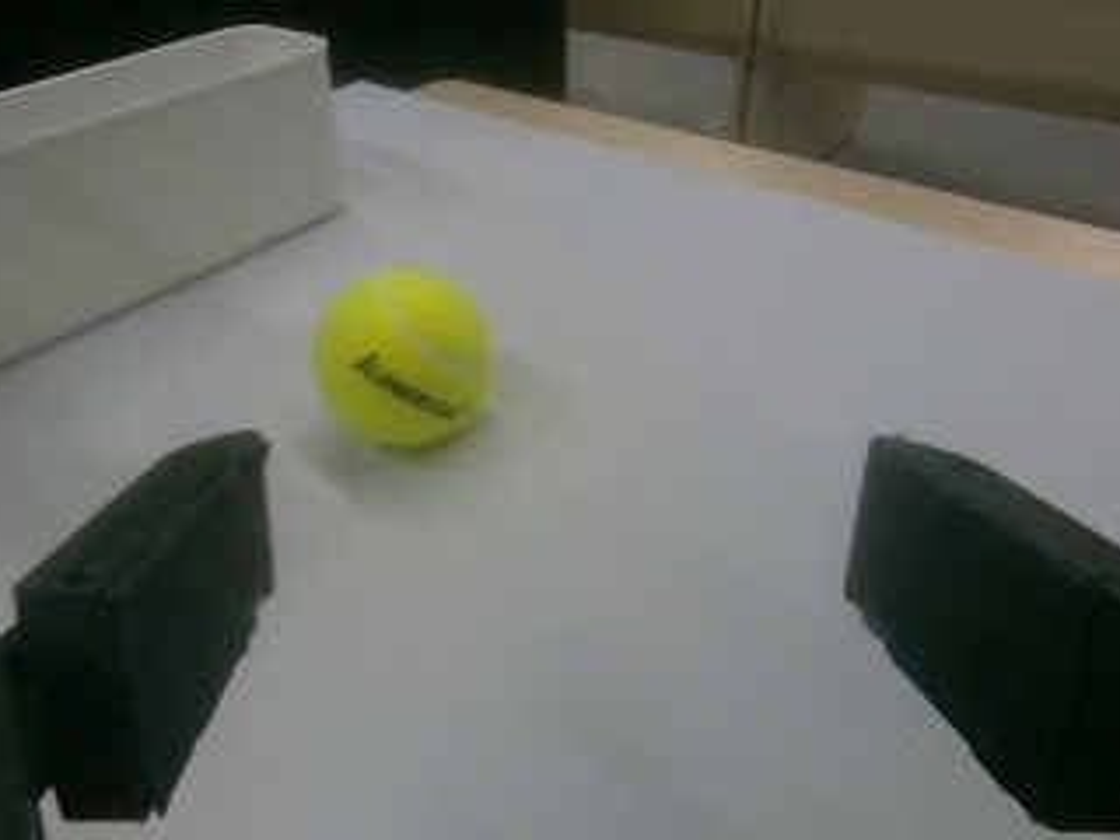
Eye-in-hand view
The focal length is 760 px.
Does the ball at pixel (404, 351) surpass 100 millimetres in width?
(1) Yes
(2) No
(2)
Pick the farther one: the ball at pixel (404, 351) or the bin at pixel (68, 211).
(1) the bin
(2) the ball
(1)
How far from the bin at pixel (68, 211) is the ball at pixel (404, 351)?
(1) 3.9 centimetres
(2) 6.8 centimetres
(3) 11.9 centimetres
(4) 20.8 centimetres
(4)
